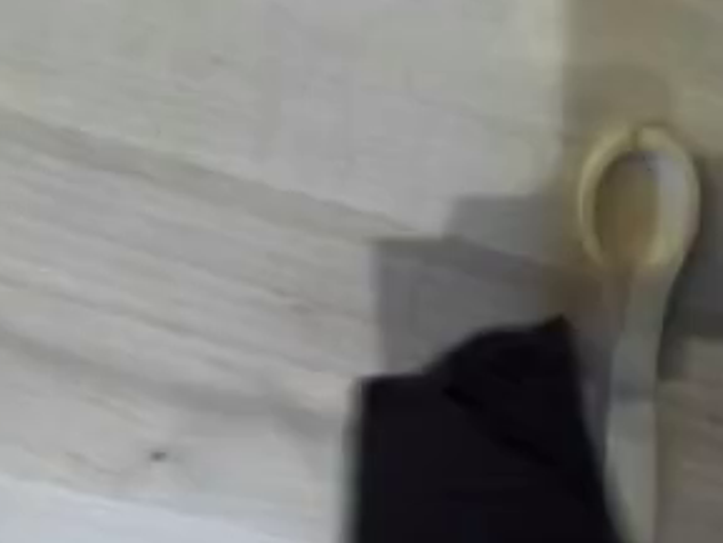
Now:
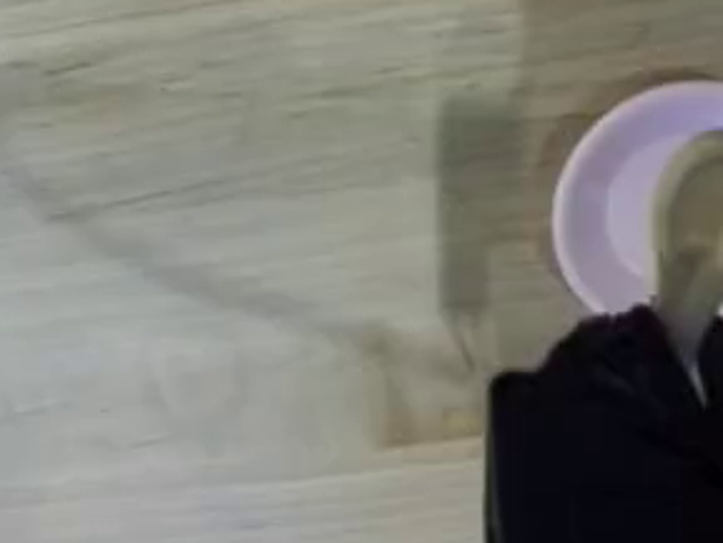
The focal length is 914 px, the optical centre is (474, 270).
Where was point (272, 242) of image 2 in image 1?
out of view
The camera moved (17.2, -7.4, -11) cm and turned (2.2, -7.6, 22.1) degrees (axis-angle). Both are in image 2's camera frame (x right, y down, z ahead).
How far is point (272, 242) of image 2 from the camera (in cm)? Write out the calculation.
Same point in image 1: out of view, so can't triangulate
Depth ≈ 27.4 cm
